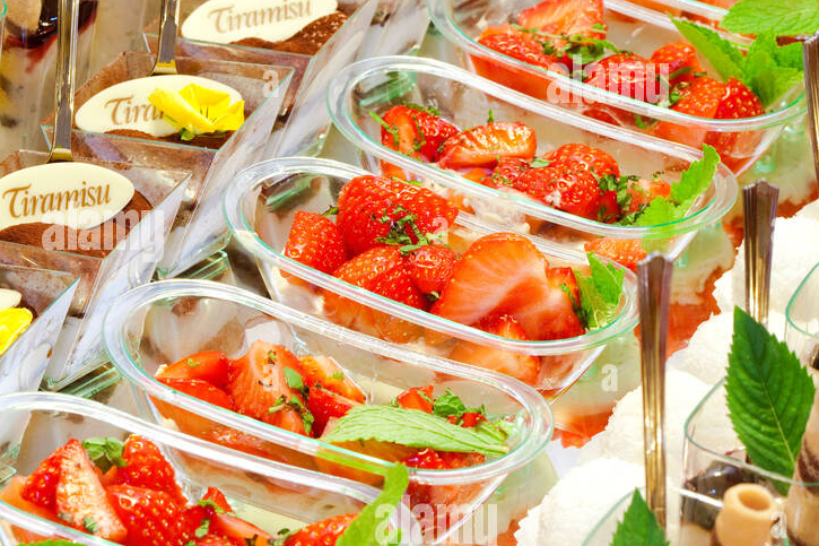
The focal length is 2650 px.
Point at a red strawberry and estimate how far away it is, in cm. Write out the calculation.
Pixel: (84, 494)
Endpoints: (62, 448), (106, 539)
Apparent size = sqrt((106 - 62)**2 + (539 - 448)**2) = 101 px
Actual size ~ 2.4 cm
Distance = focal length * actual size / apparent size = 2650 * 2.4 / 101 = 63.0 cm
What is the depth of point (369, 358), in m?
0.716
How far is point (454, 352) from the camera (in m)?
0.719
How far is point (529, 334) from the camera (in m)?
0.728
